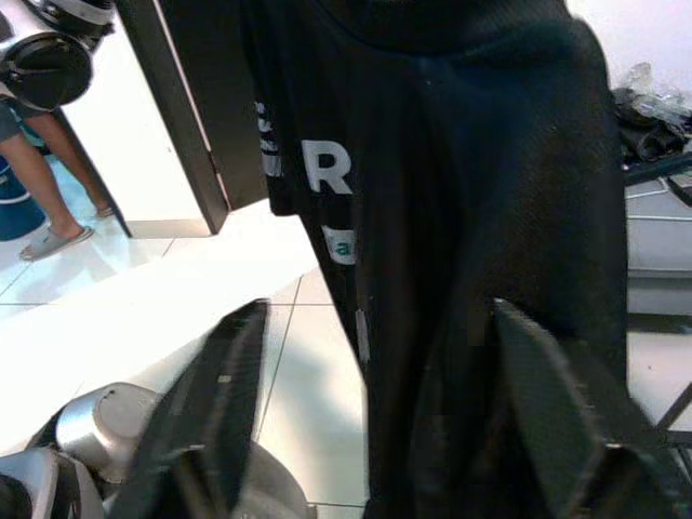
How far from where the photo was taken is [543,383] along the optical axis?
83 mm

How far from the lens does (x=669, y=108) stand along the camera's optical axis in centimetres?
89.7

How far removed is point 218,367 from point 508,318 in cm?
6.3

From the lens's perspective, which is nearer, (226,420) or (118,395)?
(226,420)

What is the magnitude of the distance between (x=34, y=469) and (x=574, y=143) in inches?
14.65

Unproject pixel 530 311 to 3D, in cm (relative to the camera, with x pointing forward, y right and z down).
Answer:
(10.0, 4.4, 1.4)

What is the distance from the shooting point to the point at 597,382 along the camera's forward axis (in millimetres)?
77

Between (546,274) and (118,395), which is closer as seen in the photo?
(546,274)

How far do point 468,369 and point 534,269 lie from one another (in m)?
0.03

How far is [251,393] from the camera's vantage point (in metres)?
0.09

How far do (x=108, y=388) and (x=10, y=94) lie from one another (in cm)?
25.1

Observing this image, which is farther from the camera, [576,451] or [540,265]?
[540,265]

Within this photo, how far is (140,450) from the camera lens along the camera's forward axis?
7.3 centimetres

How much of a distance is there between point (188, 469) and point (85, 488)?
0.32 meters

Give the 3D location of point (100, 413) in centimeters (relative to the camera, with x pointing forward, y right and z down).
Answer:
(36.1, -20.4, 13.8)

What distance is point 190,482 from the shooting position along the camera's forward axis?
0.07 m

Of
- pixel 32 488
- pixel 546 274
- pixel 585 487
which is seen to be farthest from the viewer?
pixel 32 488

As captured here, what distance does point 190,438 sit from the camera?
2.77 inches

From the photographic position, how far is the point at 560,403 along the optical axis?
0.08 meters

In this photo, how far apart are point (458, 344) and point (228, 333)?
56 millimetres

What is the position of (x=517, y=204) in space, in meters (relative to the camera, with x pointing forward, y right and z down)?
(0.099, 0.040, -0.011)

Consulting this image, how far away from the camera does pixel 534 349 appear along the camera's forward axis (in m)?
0.09

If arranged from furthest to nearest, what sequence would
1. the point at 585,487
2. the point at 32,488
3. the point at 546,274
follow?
the point at 32,488 → the point at 546,274 → the point at 585,487
